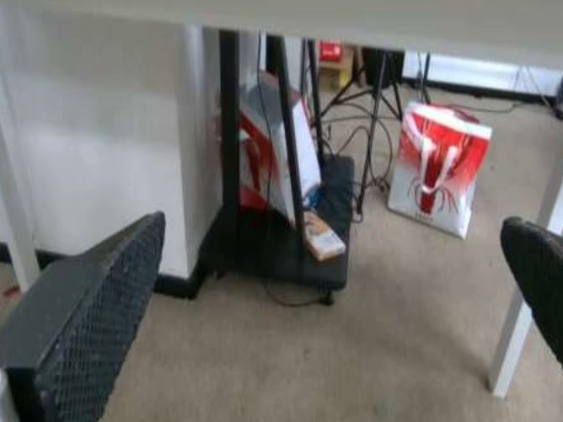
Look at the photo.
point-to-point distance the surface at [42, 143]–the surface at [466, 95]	261.5 centimetres
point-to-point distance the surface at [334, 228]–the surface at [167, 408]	62.0 centimetres
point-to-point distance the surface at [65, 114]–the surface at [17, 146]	17.1 centimetres
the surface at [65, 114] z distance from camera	99.8 centimetres
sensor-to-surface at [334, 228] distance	126.3 centimetres
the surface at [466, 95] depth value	279.2 centimetres
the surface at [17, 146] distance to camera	105.7 centimetres
